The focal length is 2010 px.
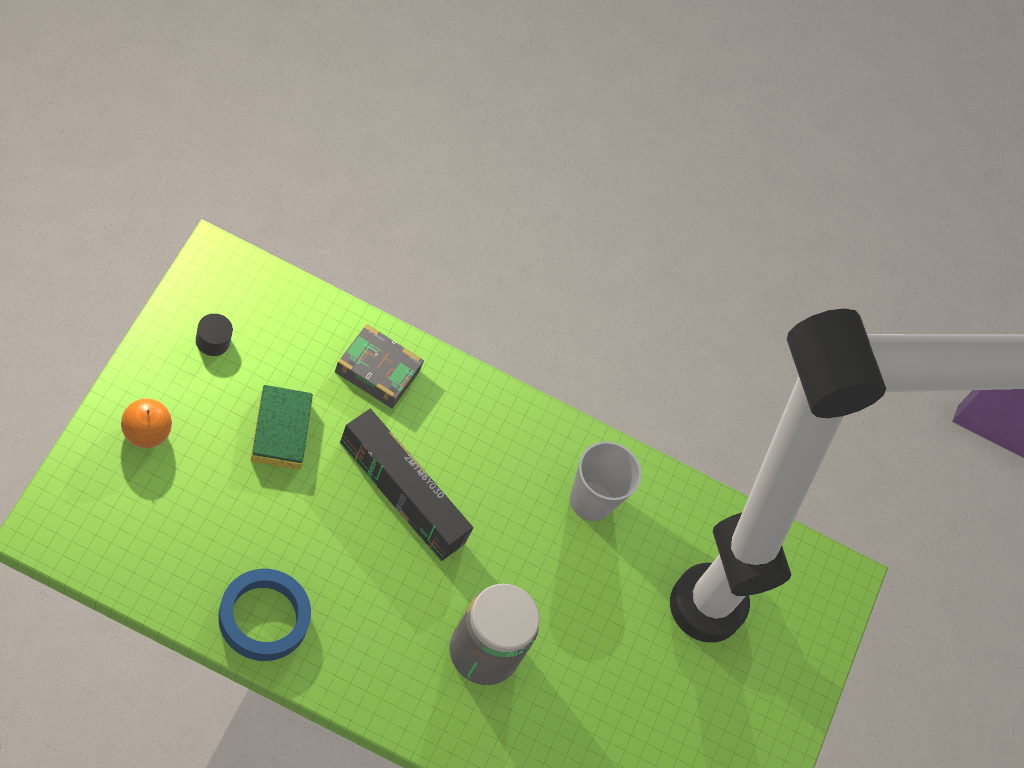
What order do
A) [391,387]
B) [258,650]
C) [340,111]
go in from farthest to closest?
[340,111]
[391,387]
[258,650]

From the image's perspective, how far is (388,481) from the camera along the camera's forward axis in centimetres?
241.6

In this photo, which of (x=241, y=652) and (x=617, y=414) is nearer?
(x=241, y=652)

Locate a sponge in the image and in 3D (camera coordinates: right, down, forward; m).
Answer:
(281, 427), at (-0.279, 0.053, 2.431)

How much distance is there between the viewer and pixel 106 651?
3.050m

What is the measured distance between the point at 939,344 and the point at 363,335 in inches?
32.87

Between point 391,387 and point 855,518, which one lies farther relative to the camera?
point 855,518

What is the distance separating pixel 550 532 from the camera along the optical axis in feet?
8.122

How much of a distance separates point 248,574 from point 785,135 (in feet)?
5.972

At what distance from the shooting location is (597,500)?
7.948 ft

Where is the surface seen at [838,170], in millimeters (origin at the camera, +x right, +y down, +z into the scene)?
(617, -403, 3794)

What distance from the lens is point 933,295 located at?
146.00 inches

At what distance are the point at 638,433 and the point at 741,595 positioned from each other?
1.116m

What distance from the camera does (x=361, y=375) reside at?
2484mm

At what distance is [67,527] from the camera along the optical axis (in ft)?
7.674

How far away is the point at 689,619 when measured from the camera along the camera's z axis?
2426 millimetres

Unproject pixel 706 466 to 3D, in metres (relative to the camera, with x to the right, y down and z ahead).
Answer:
(0.332, 0.141, 3.433)

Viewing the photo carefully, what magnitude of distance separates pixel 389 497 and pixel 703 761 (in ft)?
1.609
